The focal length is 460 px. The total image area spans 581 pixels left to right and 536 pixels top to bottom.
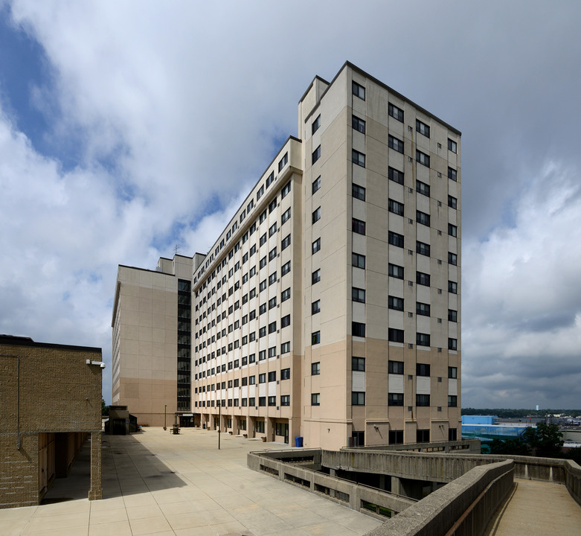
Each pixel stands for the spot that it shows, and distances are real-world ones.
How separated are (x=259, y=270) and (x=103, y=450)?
29.1 metres

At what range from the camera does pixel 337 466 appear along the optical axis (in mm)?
36625

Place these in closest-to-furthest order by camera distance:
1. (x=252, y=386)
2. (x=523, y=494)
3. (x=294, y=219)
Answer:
1. (x=523, y=494)
2. (x=294, y=219)
3. (x=252, y=386)

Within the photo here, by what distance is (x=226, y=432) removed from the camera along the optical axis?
254 ft

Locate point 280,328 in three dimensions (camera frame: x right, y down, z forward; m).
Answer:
(-1.15, 7.19, 54.12)

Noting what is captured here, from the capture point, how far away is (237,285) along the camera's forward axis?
74750 millimetres

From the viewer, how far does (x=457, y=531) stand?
8711 millimetres

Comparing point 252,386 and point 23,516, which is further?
point 252,386

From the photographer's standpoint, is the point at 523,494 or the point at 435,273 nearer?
the point at 523,494

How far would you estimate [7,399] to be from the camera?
830 inches

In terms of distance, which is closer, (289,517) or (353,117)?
(289,517)

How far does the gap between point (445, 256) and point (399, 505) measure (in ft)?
123

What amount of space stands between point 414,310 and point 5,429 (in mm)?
36559

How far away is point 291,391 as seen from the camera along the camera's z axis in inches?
1941

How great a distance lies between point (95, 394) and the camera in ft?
76.1

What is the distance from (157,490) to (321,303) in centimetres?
2423

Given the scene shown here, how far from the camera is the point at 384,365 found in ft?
140

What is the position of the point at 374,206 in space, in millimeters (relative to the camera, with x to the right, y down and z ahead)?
(8264, -6033, 44875)

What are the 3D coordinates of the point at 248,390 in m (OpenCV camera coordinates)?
(-5.93, 17.41, 64.94)

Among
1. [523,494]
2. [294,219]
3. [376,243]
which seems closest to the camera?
[523,494]

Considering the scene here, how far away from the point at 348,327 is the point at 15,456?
88.5ft

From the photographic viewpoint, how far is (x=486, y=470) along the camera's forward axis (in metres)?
14.0

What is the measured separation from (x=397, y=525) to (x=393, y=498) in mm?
11829
